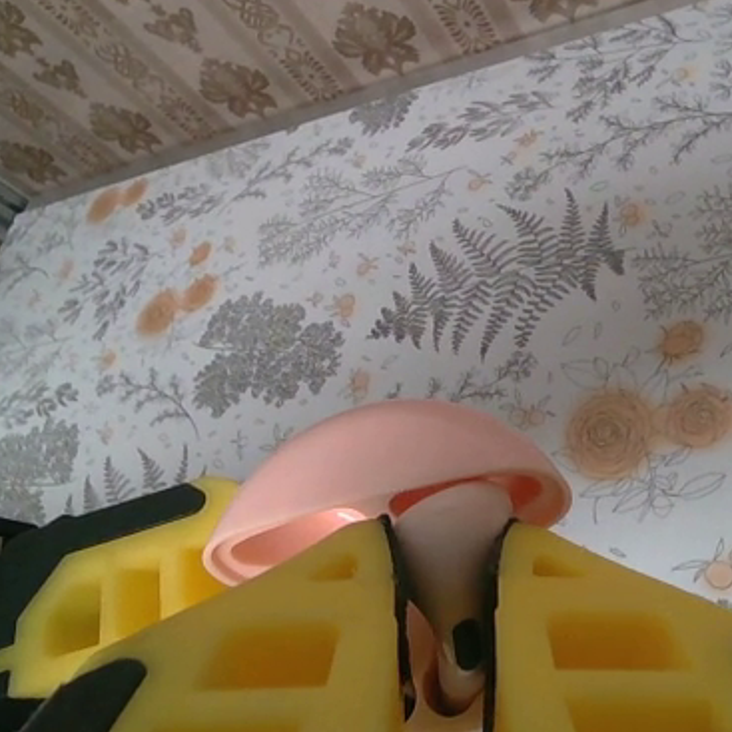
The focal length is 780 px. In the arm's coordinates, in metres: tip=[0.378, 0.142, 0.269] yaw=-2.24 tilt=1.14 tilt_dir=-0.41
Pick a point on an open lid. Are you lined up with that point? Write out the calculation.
Open lid: at (369, 473)
Spot straight below the gripper: (444, 569)
Error right in the image ≈ -0.005 m
Error up in the image ≈ 0.009 m
Image right, in the arm's axes = (cos(yaw), sin(yaw)) = (cos(-2.24), sin(-2.24)) = (-0.620, -0.784)
Image up, in the arm's axes = (-sin(yaw), cos(yaw)) = (0.784, -0.620)
Move = error right × image right + error up × image up = -0.005 × (-0.620, -0.784) + 0.009 × (0.784, -0.620) = (0.010, -0.002) m
Target = tip + move = (0.378, 0.142) + (0.010, -0.002) = (0.388, 0.140) m
Distance to move = √(0.010² + (-0.002)²) = 0.010 m
Lined up (within 0.02 m)? 0.010 < 0.02, so yes
